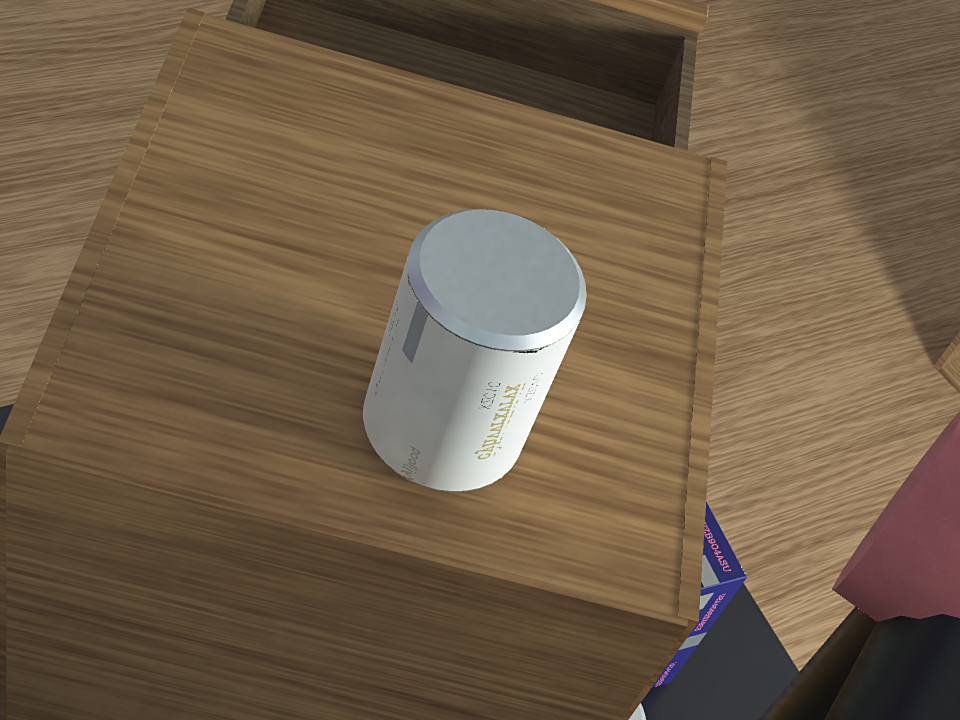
The can at (471, 348) lies at roughly 60 centimetres from the camera.
The distance between the lens and the surface at (733, 592) is 105 centimetres.
In this image, the depth of the surface at (724, 331) is roughly 245 centimetres.
Judging by eye, the surface at (81, 528) is 68 centimetres from the camera.
The camera's distance to the surface at (850, 213) is greater than its distance to the surface at (628, 146) by 185 centimetres.
The distance from the camera to the surface at (869, 547) is 51 centimetres.
